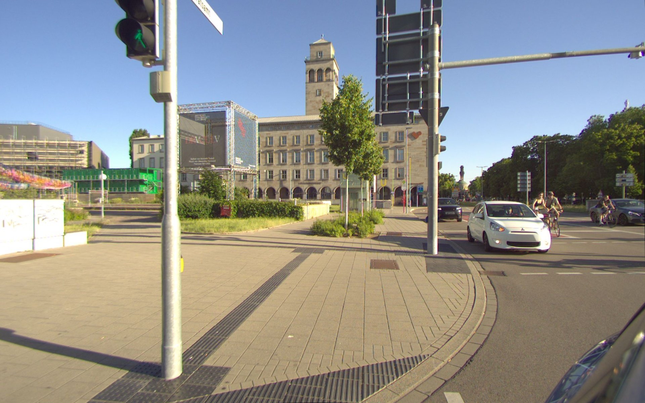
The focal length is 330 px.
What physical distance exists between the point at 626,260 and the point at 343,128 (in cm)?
946

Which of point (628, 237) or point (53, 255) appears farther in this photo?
point (628, 237)

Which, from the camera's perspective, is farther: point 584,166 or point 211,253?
point 584,166

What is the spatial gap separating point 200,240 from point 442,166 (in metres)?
8.03

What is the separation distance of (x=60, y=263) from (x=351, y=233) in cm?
892

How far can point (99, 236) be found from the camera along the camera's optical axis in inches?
516

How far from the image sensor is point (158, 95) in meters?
2.79

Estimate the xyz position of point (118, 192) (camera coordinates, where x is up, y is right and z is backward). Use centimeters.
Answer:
(119, -4740, -7930)

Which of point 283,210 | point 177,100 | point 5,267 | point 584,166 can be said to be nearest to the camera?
point 177,100

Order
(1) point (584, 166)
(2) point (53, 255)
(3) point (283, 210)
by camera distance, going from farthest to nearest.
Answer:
(1) point (584, 166), (3) point (283, 210), (2) point (53, 255)

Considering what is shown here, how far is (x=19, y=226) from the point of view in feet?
29.9

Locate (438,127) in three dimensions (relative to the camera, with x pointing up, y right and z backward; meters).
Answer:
(1.91, 3.40, -9.40)

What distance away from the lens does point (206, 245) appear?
10.2 m

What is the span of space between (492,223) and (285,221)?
11.0 m

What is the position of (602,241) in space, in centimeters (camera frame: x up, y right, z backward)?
(-142, 951, -1115)

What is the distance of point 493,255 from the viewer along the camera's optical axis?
8941 mm

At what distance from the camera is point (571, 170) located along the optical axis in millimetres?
67471

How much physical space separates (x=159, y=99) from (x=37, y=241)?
978 cm

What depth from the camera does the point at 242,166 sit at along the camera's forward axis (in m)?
31.3

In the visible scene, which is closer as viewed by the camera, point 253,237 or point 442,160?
point 442,160

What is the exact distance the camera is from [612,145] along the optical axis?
63853 mm

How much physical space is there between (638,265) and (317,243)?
7.84m

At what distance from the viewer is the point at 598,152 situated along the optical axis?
67.2 metres
